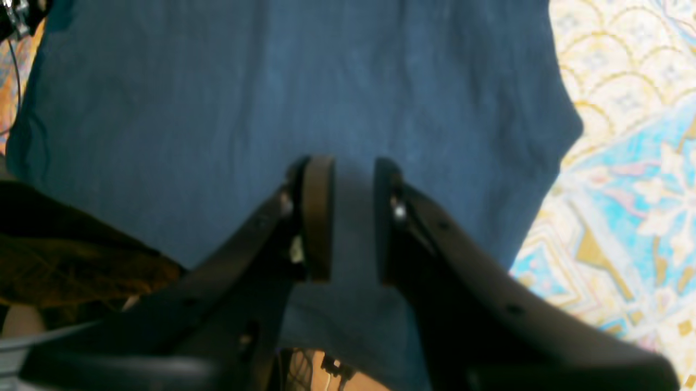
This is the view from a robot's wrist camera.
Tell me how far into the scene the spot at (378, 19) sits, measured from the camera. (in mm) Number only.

223

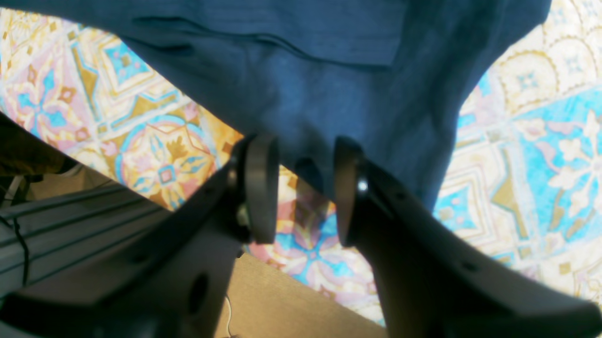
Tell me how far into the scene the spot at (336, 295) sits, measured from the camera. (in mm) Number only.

181

